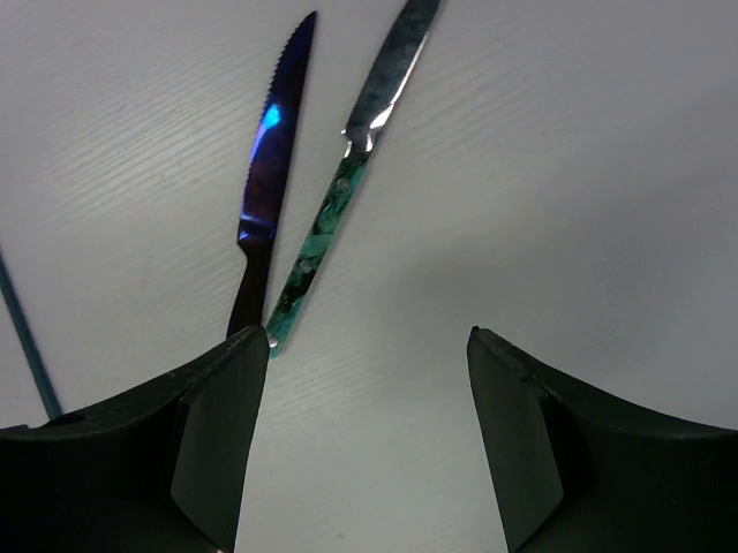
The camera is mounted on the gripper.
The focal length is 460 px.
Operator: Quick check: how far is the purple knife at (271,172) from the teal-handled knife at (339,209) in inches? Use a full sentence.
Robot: The direct distance between the purple knife at (271,172) and the teal-handled knife at (339,209) works out to 1.5 inches.
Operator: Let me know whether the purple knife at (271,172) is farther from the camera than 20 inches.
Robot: no
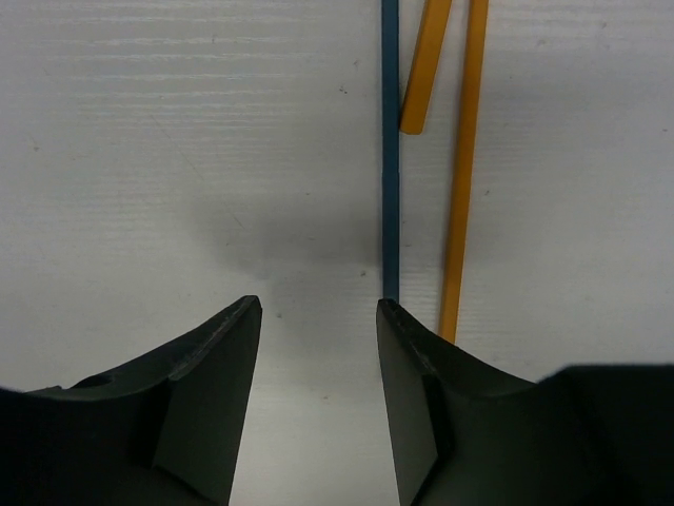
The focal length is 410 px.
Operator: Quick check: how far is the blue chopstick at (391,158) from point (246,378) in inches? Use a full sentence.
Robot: The direct distance between the blue chopstick at (391,158) and point (246,378) works out to 3.3 inches.
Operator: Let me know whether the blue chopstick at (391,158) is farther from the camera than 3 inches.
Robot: yes
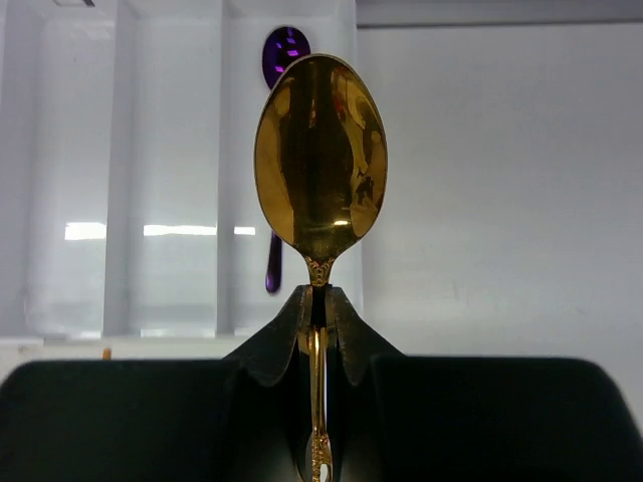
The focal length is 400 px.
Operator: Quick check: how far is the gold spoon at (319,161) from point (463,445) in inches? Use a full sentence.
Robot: The direct distance between the gold spoon at (319,161) and point (463,445) works out to 4.1 inches.
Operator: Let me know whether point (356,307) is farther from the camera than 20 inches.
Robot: no
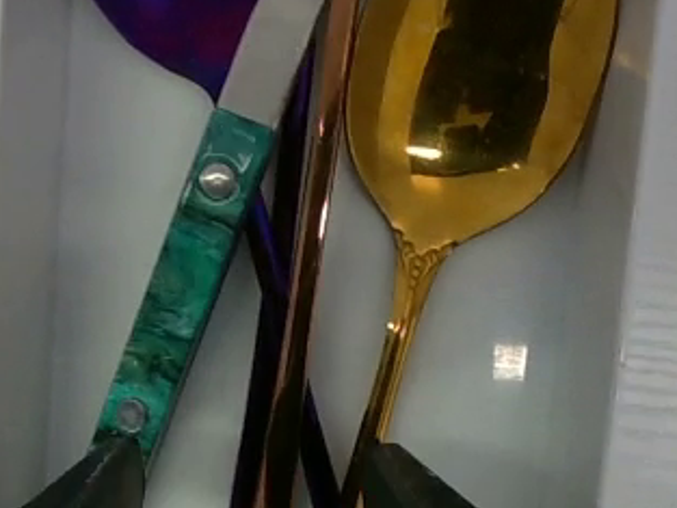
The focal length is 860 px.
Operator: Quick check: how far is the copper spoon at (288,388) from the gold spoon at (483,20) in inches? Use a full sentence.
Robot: The direct distance between the copper spoon at (288,388) and the gold spoon at (483,20) works out to 2.8 inches.
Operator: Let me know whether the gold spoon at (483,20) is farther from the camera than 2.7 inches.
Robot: yes
